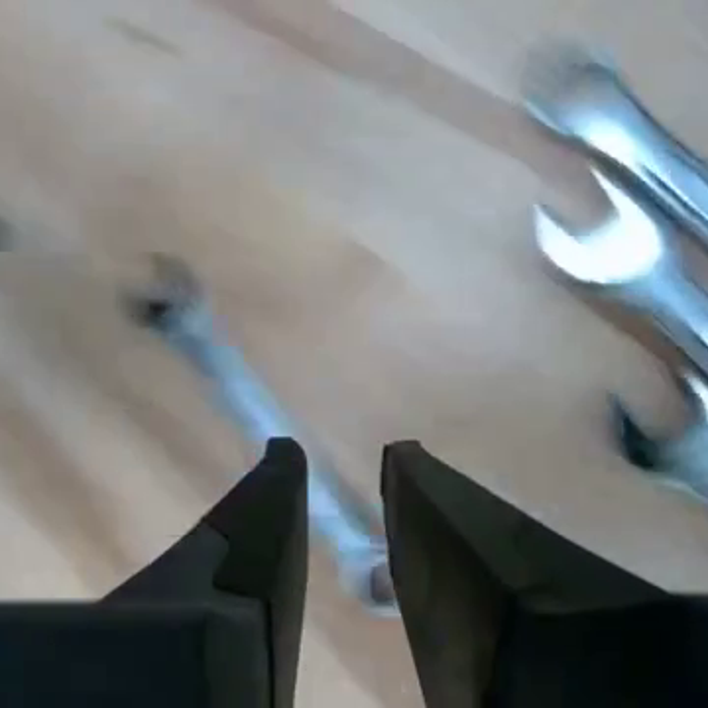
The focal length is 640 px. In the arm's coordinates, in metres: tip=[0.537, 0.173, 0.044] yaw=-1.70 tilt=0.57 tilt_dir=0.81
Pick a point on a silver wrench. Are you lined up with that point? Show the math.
Silver wrench: at (579, 99)
Where the gripper would land: (417, 431)
Offset right in the image ≈ 0.033 m
Offset up in the image ≈ 0.072 m
Image right, in the arm's axes = (cos(yaw), sin(yaw)) = (cos(-1.70), sin(-1.70)) = (-0.129, -0.992)
Image up, in the arm's axes = (-sin(yaw), cos(yaw)) = (0.992, -0.129)
Move = offset right × image right + offset up × image up = 0.033 × (-0.129, -0.992) + 0.072 × (0.992, -0.129) = (0.067, -0.042) m
Target = tip + move = (0.537, 0.173) + (0.067, -0.042) = (0.604, 0.131) m
Length of the move = √(0.067² + (-0.042)²) = 0.079 m
Lined up (within 0.02 m)? 0.079 ≥ 0.02, so no
